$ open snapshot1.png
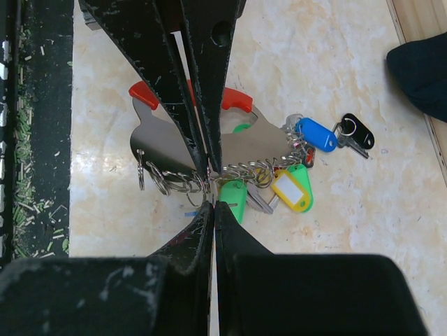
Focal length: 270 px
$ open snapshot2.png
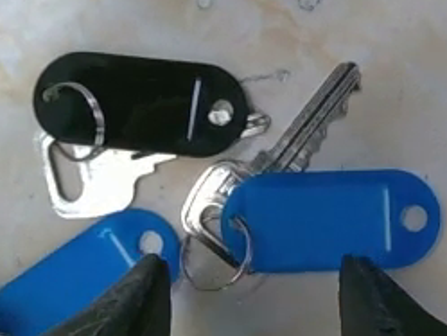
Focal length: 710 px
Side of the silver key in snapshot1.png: right.
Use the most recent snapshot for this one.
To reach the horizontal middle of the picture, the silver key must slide left.
